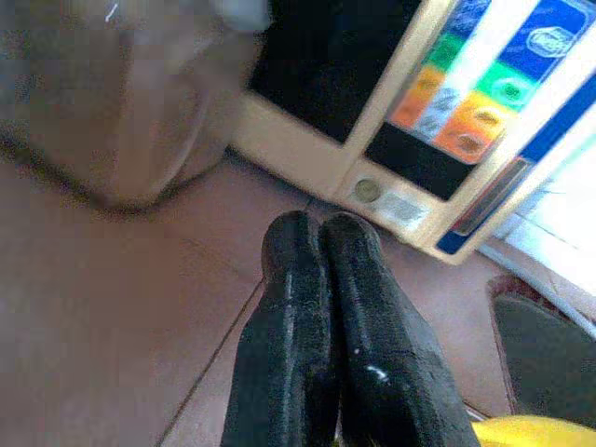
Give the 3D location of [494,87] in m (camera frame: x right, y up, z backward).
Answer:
(0.118, 0.083, -0.227)

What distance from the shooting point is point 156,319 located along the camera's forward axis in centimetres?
18.4

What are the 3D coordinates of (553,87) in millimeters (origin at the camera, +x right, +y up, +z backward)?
(150, 81, -221)

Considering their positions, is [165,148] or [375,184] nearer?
[165,148]

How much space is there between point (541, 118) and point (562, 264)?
0.296 metres

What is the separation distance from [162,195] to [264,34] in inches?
4.79

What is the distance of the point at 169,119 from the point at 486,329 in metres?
0.282

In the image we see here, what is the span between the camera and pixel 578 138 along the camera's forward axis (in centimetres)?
23.4

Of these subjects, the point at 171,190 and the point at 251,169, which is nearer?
the point at 171,190

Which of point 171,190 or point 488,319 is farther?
point 488,319

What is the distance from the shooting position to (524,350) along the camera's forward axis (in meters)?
0.312

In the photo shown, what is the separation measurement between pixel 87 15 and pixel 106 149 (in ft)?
0.199

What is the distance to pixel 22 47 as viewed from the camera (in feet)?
0.580

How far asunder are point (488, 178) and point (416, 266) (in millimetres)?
98

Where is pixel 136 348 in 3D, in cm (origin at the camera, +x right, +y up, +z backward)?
(-7.4, -5.6, -16.9)

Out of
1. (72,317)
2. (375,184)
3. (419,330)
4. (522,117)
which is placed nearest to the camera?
(419,330)

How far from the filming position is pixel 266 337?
60 millimetres

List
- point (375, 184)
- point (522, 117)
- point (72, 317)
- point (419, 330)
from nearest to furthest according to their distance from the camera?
point (419, 330) → point (72, 317) → point (522, 117) → point (375, 184)

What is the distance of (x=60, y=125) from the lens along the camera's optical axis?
192 millimetres

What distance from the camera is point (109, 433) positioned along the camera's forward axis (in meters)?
0.142

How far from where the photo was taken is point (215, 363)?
0.592 feet

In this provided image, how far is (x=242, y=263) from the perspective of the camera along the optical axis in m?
0.238

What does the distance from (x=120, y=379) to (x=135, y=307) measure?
0.037 metres
